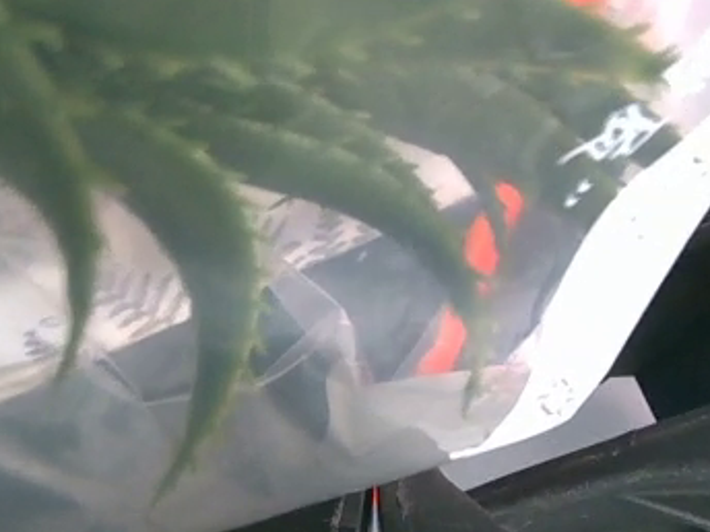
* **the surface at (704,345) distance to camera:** 0.193 metres
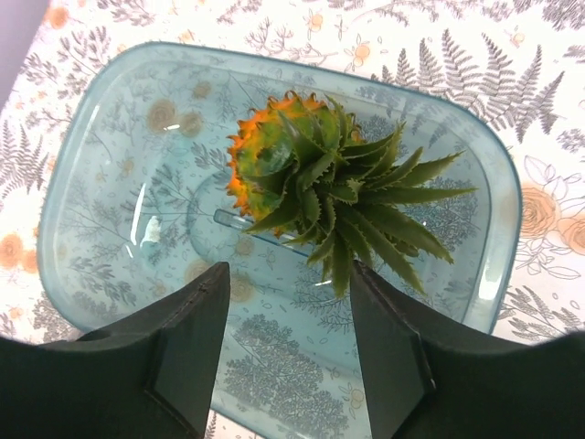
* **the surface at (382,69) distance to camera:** 0.318 metres
